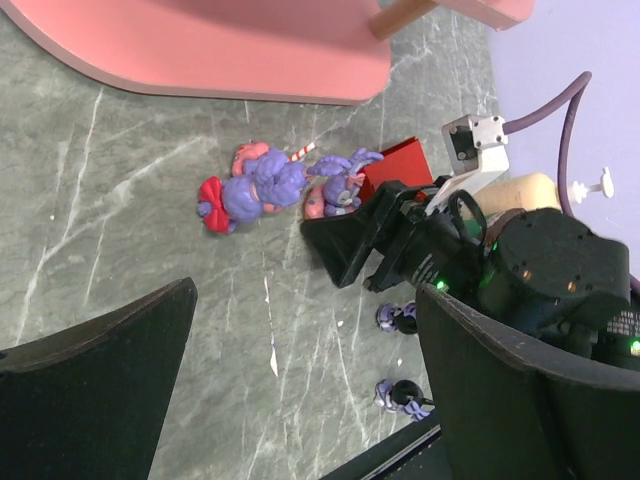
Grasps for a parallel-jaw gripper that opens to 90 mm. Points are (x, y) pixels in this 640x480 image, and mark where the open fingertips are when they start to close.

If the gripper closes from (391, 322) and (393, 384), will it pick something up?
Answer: No

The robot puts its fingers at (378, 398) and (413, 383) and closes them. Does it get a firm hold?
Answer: Yes

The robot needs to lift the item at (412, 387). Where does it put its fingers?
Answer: [[395, 438], [397, 358]]

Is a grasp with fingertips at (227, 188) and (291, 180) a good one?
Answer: Yes

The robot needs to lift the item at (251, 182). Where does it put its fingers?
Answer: [[248, 140], [271, 232]]

